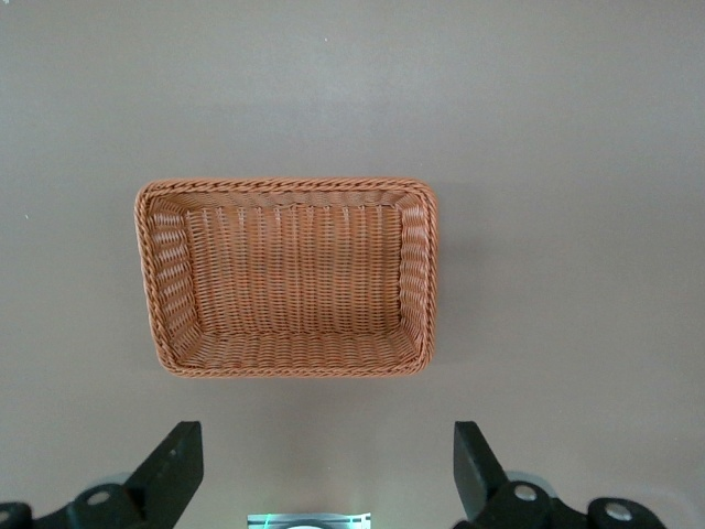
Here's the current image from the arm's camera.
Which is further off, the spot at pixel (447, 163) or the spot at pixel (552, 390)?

the spot at pixel (552, 390)

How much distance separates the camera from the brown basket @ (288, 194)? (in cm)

roughly 49.7 cm

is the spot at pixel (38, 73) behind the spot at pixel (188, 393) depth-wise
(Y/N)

N

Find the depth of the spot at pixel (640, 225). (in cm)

roughly 55.2 cm

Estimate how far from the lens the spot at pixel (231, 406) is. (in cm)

roughly 61.2 cm

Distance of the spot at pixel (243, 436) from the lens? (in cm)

roughly 62.5 cm

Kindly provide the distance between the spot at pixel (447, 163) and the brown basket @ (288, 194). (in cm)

roughly 20.0 cm

